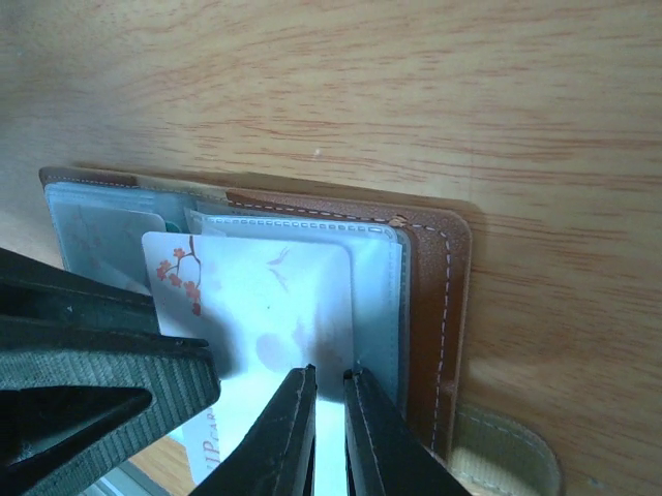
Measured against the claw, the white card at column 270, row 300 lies left.
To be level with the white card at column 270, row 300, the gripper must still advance 1 centimeter.
